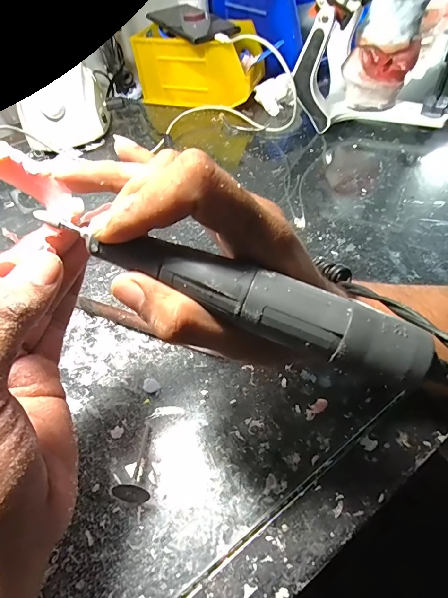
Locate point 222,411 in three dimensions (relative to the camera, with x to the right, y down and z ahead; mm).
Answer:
(-1, 75, 245)

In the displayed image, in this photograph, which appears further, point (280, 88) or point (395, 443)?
point (280, 88)

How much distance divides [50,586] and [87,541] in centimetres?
2.4

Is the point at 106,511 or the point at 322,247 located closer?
the point at 106,511

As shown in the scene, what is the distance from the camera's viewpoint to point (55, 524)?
0.156 m

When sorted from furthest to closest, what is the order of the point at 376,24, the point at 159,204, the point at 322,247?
1. the point at 376,24
2. the point at 322,247
3. the point at 159,204

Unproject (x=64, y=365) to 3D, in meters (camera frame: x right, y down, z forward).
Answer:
(-0.120, 0.050, 0.276)

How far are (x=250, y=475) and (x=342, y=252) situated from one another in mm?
213

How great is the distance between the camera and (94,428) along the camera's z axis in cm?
24.1

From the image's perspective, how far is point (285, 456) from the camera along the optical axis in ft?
0.737

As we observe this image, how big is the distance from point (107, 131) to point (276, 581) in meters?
0.524

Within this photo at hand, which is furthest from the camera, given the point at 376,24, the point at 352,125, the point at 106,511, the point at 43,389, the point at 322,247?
the point at 352,125

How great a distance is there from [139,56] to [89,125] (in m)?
0.139

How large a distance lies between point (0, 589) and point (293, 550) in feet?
0.447

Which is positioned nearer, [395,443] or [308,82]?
[395,443]

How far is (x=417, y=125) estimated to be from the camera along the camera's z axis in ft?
1.502

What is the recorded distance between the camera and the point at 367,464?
0.723 ft

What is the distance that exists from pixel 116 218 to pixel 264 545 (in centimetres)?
18.4

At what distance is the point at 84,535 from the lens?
0.202 m

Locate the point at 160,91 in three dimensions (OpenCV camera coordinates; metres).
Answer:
(-0.095, -0.313, 0.553)

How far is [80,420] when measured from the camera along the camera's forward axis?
0.801 ft

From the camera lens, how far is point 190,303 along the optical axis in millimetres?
148

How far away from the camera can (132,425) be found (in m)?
0.241
